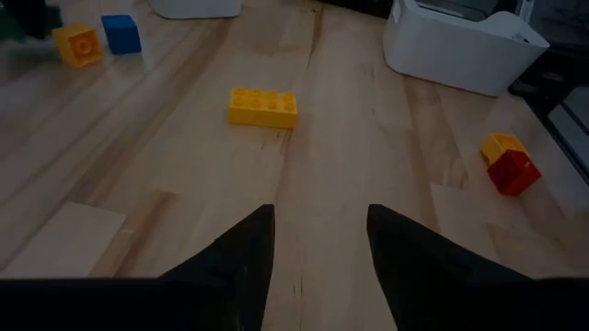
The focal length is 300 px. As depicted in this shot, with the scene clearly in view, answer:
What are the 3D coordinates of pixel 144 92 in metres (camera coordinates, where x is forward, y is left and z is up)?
(0.291, 0.150, 0.075)

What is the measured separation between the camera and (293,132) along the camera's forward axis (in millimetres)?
292

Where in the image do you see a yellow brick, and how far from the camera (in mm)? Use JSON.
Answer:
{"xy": [264, 107], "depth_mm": 280}

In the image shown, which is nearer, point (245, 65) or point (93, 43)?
point (93, 43)

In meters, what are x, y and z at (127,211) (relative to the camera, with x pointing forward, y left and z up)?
(0.202, 0.115, -0.030)

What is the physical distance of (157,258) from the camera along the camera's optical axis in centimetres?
18.5

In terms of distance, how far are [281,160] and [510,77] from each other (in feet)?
1.176

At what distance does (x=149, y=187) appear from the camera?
0.219 meters

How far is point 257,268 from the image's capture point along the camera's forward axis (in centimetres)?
8.0

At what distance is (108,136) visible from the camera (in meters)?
0.244

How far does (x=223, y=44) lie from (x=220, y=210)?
0.259 meters

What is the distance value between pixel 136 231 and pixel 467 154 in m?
0.324

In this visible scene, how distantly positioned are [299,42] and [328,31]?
7.8cm

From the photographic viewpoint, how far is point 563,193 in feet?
1.019

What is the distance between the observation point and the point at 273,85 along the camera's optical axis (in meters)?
0.342

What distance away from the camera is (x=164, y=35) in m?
0.374

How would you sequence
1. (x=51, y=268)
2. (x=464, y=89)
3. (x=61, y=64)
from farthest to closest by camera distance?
(x=464, y=89), (x=61, y=64), (x=51, y=268)

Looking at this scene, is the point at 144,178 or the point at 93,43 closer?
the point at 144,178
